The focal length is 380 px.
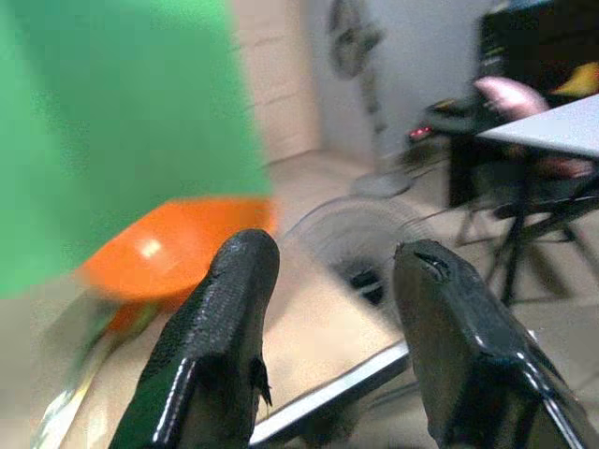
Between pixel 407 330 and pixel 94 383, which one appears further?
pixel 94 383

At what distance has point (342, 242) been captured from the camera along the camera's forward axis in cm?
92.9

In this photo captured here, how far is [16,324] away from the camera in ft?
1.336

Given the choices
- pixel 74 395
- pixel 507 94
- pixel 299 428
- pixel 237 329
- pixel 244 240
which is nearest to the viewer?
pixel 237 329

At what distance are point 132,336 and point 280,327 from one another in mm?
134

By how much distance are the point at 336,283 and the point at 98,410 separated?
218 millimetres

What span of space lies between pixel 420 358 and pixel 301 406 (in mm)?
182

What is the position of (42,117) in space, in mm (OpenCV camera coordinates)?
(-274, -116, 405)

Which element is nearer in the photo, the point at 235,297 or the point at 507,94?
the point at 235,297

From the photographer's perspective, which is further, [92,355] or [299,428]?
[92,355]

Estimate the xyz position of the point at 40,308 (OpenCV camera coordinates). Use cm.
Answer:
(-28.8, 9.1, 42.5)

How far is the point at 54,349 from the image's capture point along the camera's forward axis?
356 millimetres

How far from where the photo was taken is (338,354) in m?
0.289

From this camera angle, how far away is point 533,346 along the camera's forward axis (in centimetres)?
6.0

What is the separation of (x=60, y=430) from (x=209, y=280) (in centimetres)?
28.2

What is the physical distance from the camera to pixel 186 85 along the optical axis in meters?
0.451

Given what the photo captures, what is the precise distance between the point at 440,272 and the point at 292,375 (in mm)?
231

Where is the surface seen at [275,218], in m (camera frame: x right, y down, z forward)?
(-0.025, -0.008, 0.395)

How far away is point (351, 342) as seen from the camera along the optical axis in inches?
11.67

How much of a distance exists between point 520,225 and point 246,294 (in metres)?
1.041

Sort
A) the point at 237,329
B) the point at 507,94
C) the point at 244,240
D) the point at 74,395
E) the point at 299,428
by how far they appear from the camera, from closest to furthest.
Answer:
the point at 237,329, the point at 244,240, the point at 299,428, the point at 74,395, the point at 507,94

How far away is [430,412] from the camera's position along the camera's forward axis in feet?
0.263

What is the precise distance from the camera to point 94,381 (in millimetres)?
306
